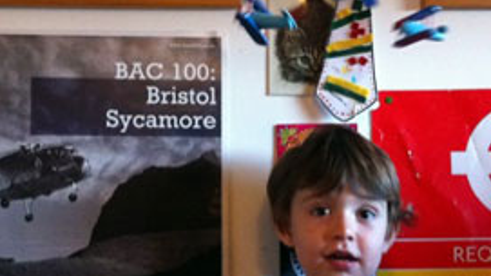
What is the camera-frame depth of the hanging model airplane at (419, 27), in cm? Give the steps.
Edge pixels: (394, 41), (448, 31)
Real size parallel to the image plane ≈ 6.3 cm
Size in the image = √((448 − 394)² + (41 − 31)²) = 55 px
Focal length ≈ 690 px
Distance from the camera = focal length × real size ÷ size in the image = 690 × 6.3 ÷ 55 = 79.0 cm
